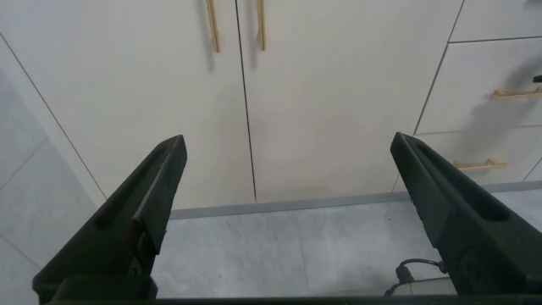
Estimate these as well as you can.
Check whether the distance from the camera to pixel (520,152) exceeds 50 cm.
Yes
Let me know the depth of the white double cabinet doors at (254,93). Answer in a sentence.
The depth of the white double cabinet doors at (254,93) is 57.2 cm.
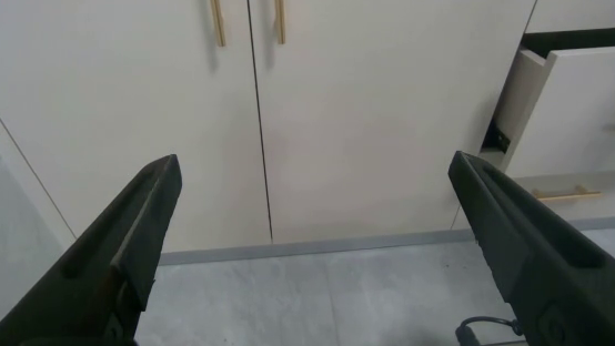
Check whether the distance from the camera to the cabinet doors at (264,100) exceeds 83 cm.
No
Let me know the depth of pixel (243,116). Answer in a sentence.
The depth of pixel (243,116) is 58.6 cm.
